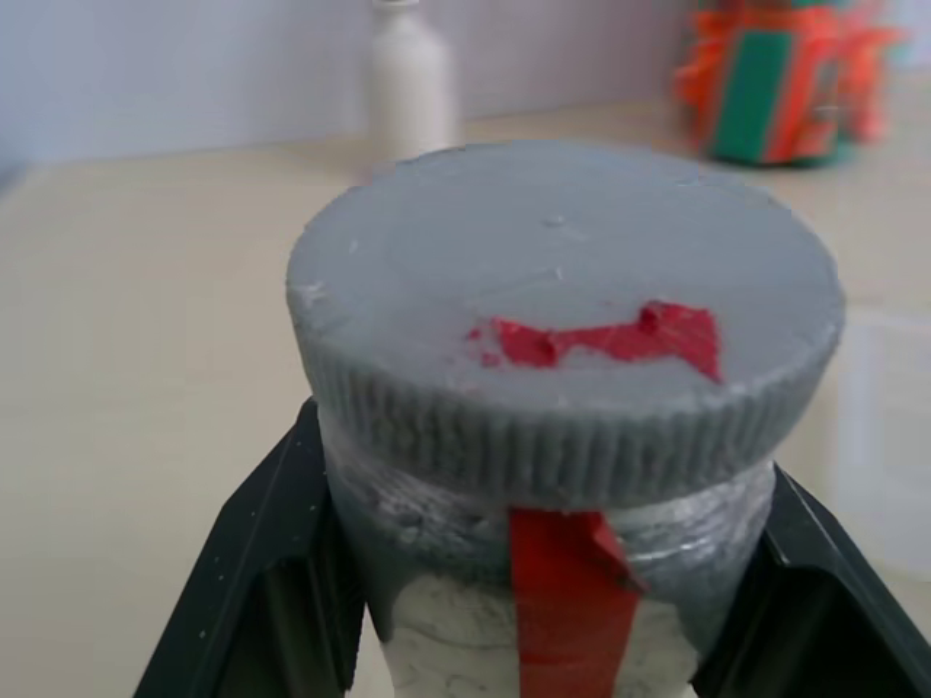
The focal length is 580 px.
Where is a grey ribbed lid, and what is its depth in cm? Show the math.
Location: (541, 233)
Opposite edges: (288, 295), (829, 355)
Span in pixels = √((829 − 288)² + (355 − 295)²) = 544 px
Physical span ≈ 5.2 cm
Depth = focal length × physical span ÷ span in pixels = 580 × 5.2 ÷ 544 = 5.5 cm
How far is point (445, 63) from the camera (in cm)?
44.7
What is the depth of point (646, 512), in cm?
5.4
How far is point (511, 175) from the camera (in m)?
0.067
